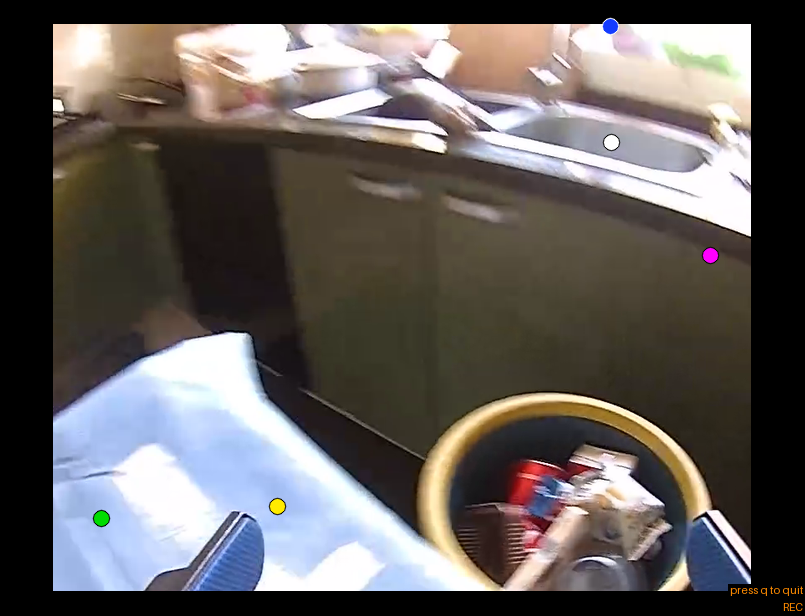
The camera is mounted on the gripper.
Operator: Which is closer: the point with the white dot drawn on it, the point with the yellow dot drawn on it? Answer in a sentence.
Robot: The point with the yellow dot drawn on it is closer.
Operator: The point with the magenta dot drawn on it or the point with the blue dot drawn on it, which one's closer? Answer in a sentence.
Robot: Pretty sure it's the point with the magenta dot drawn on it.
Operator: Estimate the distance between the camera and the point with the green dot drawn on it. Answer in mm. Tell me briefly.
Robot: About 305 millimeters.
